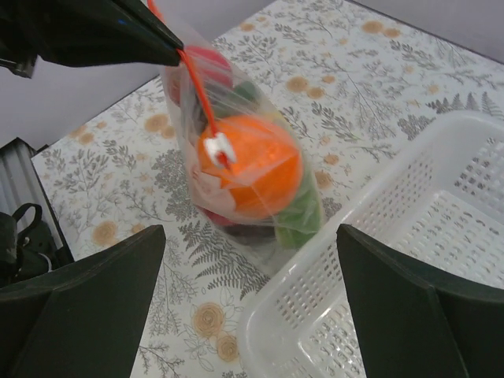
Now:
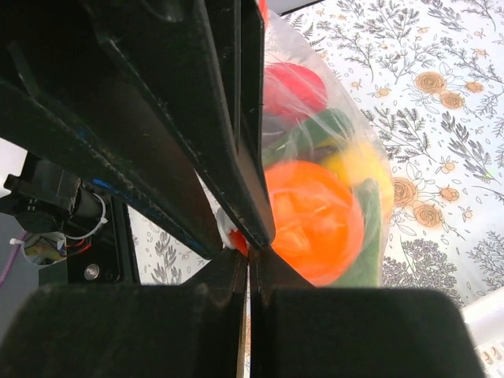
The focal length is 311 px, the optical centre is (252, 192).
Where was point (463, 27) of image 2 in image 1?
[309, 40]
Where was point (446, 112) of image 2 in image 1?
[314, 102]
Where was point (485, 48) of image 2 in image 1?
[328, 51]
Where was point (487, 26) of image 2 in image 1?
[326, 36]
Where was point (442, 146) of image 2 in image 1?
[317, 127]
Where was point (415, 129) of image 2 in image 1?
[294, 120]
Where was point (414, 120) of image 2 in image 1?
[292, 114]
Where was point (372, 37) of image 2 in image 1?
[246, 64]
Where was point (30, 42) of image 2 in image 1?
out of view
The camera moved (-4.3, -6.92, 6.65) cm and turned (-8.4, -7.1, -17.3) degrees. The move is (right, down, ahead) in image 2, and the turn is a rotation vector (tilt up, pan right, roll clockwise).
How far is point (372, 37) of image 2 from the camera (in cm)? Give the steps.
Match in image 1: (246, 64)
Lens distortion: small
Corrected for the turn = (246, 64) rotated by (8.4, 7.1, 17.3) degrees = (334, 16)
Shift in x = 334 - 372 = -38 px
Pixels from centre = 334 - 252 = 82 px
Depth = (focal length * move right - pixels from centre * move ahead) / shift = (311 * (-4.3) - 82 * 6.65) / (-38) = (-1337.3 - 545.3) / (-38) = -1882.6 / (-38) = 49.5 cm
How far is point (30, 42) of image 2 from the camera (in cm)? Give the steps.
Match in image 1: out of view, so can't triangulate
Depth: about 5.6 cm
